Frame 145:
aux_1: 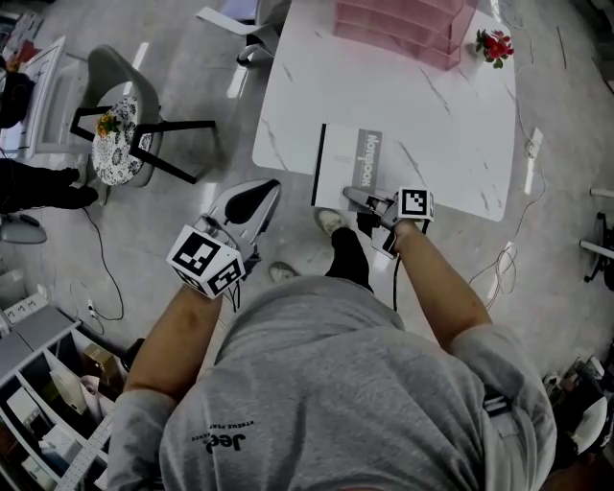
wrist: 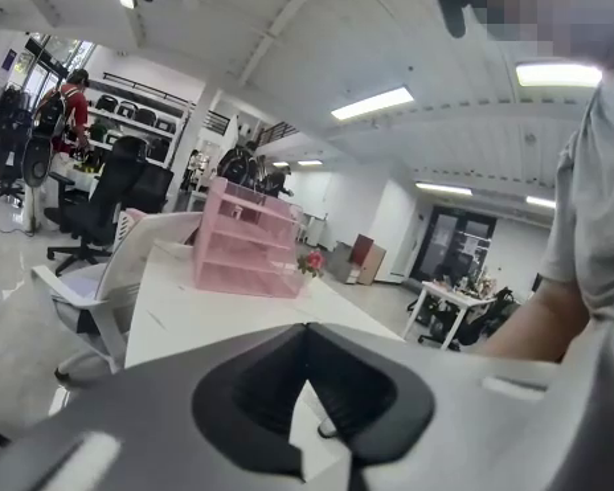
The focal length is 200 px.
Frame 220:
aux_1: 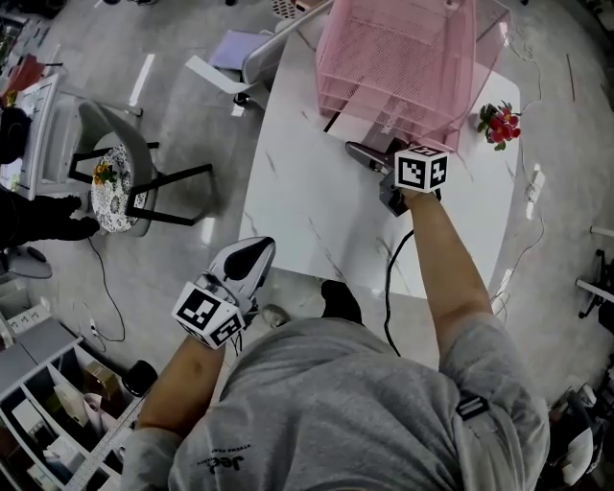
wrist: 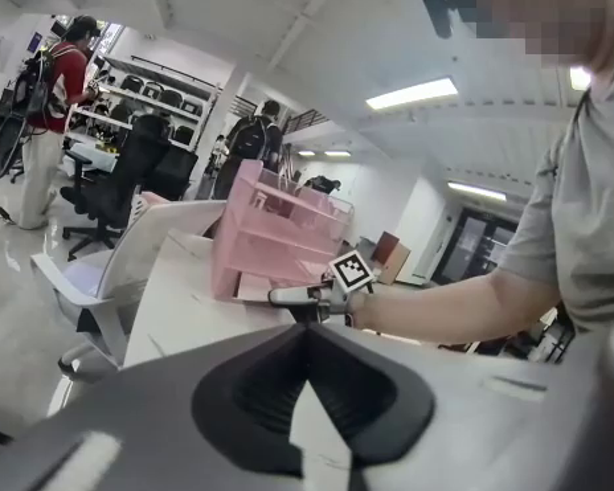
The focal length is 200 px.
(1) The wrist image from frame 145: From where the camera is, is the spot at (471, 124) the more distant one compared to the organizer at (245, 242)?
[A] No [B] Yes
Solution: B
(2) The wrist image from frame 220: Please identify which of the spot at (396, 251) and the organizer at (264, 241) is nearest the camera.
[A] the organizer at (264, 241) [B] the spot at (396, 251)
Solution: A
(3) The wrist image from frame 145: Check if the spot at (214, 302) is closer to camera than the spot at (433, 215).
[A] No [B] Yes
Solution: B
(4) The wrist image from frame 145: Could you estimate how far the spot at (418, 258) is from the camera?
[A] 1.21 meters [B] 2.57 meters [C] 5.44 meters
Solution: C
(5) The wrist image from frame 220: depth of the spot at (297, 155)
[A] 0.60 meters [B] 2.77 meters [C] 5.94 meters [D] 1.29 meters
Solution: C
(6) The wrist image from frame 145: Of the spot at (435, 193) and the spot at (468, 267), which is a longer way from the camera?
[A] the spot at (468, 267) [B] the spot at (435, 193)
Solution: B
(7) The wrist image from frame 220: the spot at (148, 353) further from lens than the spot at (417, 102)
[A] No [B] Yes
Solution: A
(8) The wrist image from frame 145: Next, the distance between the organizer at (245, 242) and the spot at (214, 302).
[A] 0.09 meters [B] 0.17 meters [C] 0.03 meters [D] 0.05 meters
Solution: B
